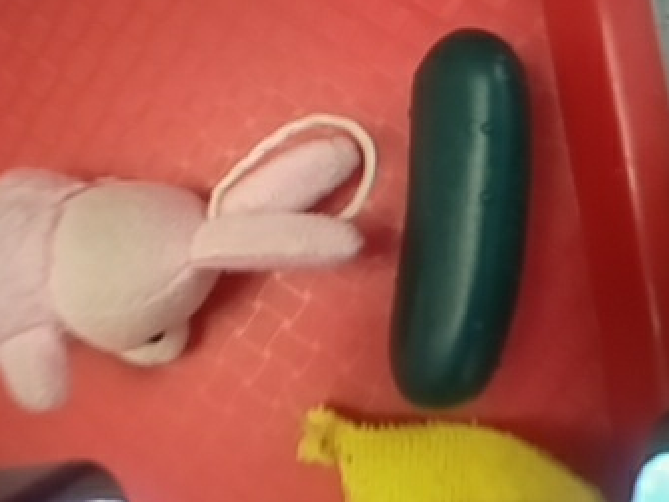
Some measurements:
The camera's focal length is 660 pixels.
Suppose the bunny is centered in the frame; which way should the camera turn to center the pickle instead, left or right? right
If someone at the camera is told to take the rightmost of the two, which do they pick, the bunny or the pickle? the pickle
